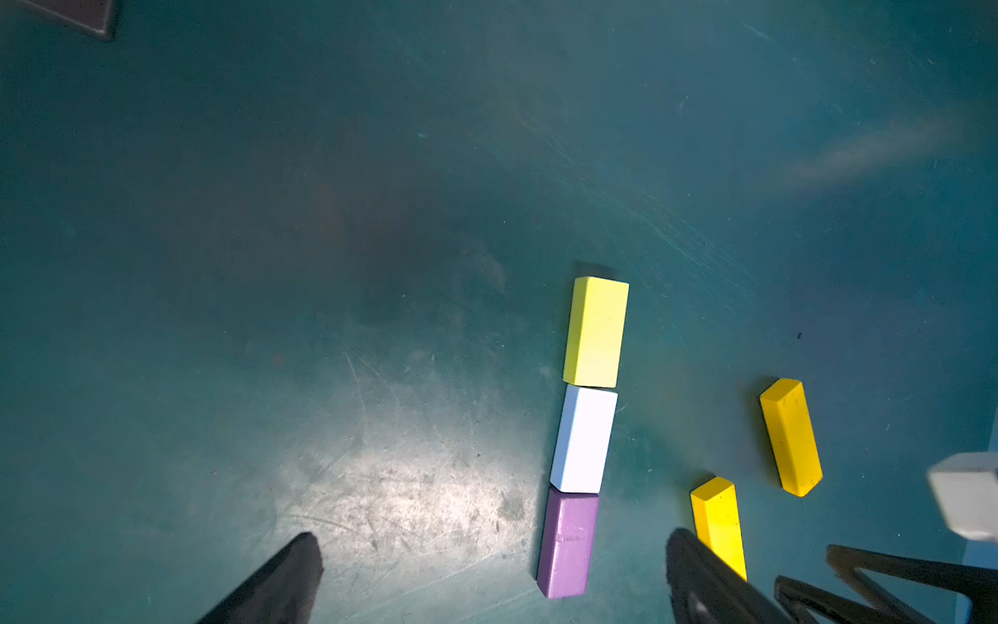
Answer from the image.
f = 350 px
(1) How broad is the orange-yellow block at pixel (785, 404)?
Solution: Close to 0.03 metres.
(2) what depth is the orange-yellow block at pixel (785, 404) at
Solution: Looks like 0.26 metres.
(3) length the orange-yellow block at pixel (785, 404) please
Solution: Probably 0.09 metres.
